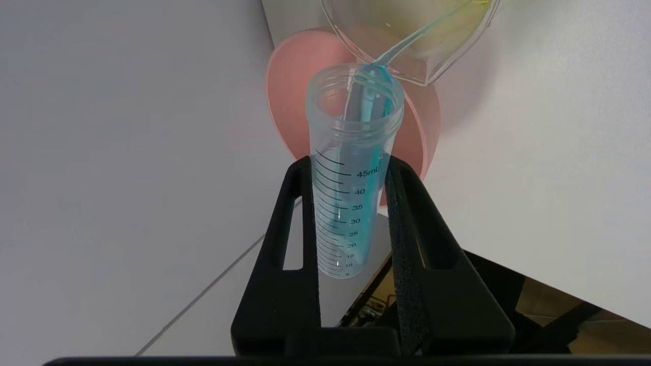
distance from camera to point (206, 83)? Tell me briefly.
Measured from the camera, point (206, 83) is 30.3 cm away.
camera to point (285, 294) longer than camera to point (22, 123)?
No.
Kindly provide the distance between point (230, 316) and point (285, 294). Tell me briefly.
Point (230, 316) and point (285, 294) are 39.4 cm apart.
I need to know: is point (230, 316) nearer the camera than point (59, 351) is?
No.
